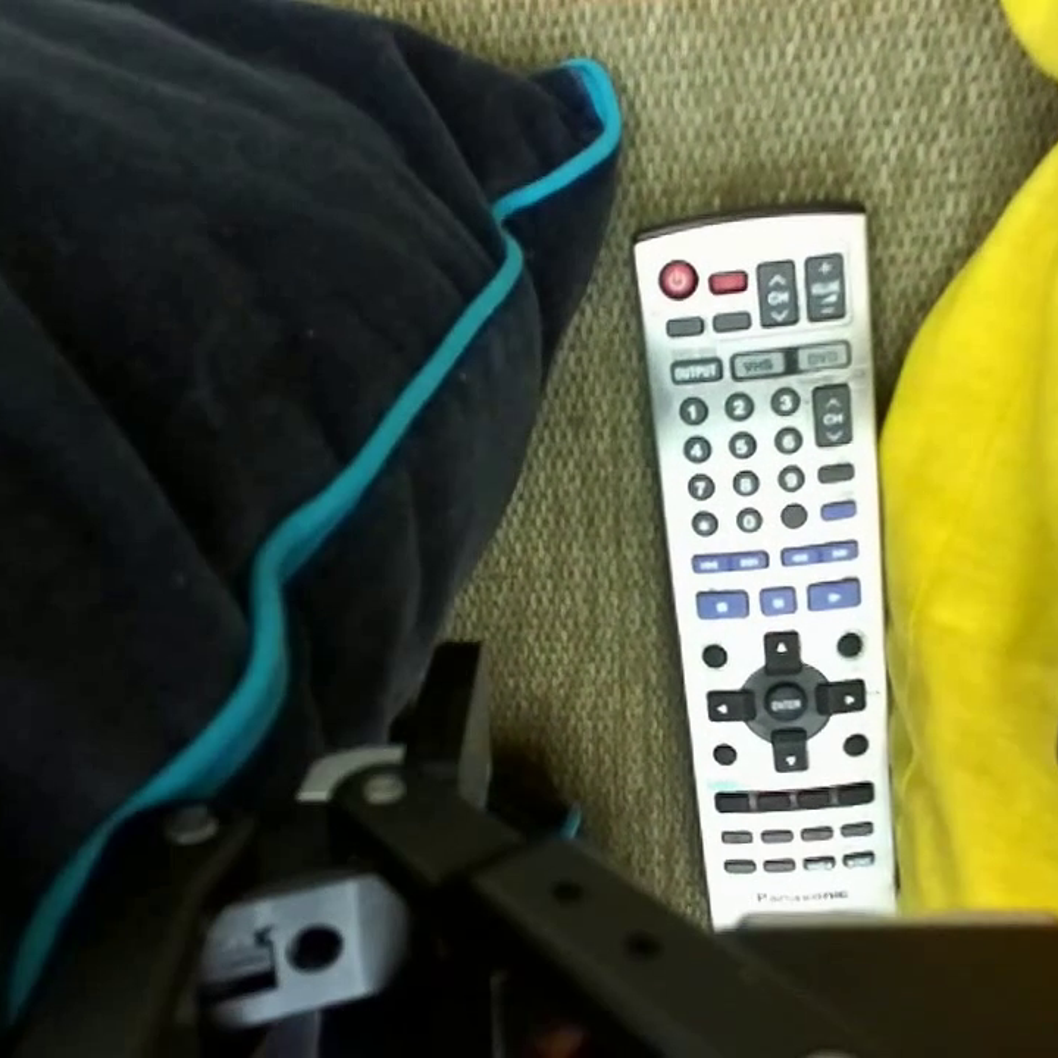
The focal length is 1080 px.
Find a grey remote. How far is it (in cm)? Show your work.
Location: (751, 281)
Edge pixels: (670, 577), (881, 558)
Span in pixels = √((881 - 670)² + (577 - 558)²) = 212 px
Physical span ≈ 4.9 cm
Distance = focal length × physical span / span in pixels = 1080 × 4.9 / 212 = 25.0 cm
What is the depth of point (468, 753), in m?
0.130
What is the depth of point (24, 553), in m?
0.105
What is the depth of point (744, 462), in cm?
24.7
